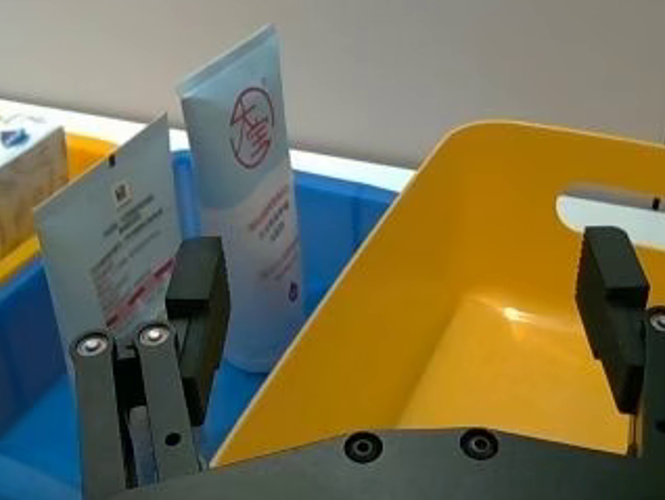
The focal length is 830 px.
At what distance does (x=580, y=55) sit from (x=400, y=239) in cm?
25.9

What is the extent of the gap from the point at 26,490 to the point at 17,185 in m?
0.200

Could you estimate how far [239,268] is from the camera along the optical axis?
1.320 ft

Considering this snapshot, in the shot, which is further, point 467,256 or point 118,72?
point 118,72

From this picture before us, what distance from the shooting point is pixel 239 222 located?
1.275 feet

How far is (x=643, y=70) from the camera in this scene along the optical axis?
54.8 cm

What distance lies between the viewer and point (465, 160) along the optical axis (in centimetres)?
44.1

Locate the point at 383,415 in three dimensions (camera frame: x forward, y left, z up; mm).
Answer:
(409, -25, -80)

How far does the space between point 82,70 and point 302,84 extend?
20.8 centimetres

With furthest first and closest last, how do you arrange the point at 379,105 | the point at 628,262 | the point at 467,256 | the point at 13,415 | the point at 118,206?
the point at 379,105, the point at 467,256, the point at 13,415, the point at 118,206, the point at 628,262

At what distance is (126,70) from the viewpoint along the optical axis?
2.300 ft

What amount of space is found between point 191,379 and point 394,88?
0.495m

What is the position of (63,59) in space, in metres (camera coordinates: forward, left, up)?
(0.718, 0.235, 0.168)

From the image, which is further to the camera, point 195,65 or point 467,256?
point 195,65

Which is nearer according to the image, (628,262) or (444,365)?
(628,262)

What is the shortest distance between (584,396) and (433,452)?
346 mm

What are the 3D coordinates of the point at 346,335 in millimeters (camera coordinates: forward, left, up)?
(344, -6, -35)

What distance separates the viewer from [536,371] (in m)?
0.455

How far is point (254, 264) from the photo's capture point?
404 millimetres

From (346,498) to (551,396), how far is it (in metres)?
0.349

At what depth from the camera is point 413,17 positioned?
0.584 meters

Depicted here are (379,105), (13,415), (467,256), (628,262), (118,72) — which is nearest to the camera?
(628,262)

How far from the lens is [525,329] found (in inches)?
18.88
